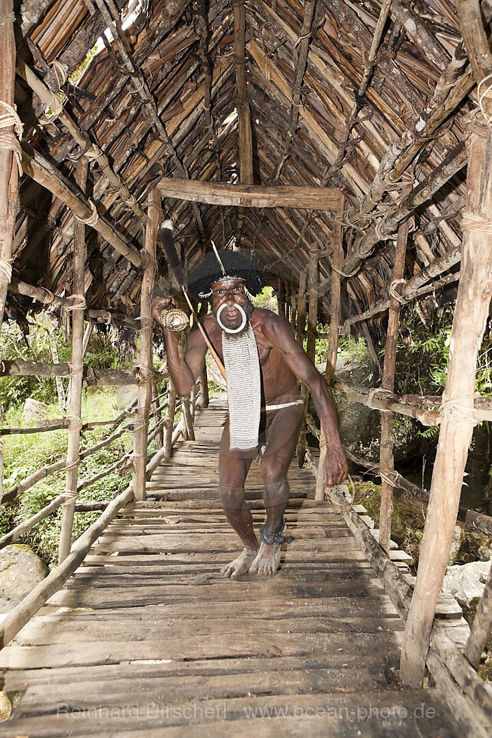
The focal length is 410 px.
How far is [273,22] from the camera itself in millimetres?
2475

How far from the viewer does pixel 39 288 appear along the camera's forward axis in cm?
250

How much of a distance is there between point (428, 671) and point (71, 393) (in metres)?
2.26

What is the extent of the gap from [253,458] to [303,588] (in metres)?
0.76

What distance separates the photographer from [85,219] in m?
2.42

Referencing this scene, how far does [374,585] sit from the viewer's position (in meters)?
2.26

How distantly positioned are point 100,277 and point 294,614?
3.19 m

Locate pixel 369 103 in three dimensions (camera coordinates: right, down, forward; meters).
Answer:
(0.71, -1.53, 2.34)

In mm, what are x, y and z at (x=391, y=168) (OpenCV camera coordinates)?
(797, -1101, 2230)

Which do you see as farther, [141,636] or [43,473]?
[43,473]

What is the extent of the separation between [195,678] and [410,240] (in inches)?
108

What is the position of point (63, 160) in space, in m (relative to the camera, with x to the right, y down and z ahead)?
(-1.09, -1.25, 2.43)

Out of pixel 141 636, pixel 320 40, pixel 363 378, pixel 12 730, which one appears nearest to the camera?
pixel 12 730

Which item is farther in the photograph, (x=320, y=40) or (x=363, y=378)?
(x=363, y=378)

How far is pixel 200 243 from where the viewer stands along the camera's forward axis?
249 inches

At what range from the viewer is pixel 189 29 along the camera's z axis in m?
2.38

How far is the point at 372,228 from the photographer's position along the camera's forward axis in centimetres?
277

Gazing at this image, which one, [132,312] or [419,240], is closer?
[419,240]

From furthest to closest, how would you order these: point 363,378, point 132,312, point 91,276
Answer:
point 363,378, point 132,312, point 91,276

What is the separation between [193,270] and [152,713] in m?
3.56

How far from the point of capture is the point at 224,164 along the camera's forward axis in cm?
454

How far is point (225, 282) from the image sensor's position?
246 cm

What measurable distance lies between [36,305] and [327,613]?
2697 millimetres
